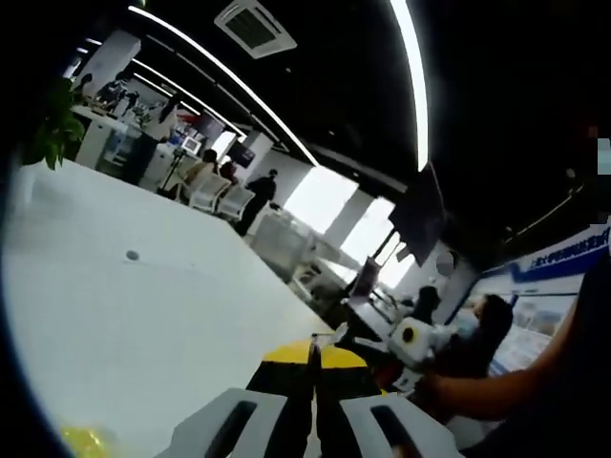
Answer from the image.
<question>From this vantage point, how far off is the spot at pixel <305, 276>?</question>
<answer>Around 2.41 m.</answer>
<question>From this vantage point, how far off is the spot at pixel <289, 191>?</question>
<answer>Around 5.65 m.</answer>
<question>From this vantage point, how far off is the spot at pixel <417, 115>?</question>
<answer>Around 1.47 m.</answer>
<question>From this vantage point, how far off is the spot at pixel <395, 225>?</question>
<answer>Around 0.81 m.</answer>
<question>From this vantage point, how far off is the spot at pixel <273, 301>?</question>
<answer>Around 0.72 m.</answer>
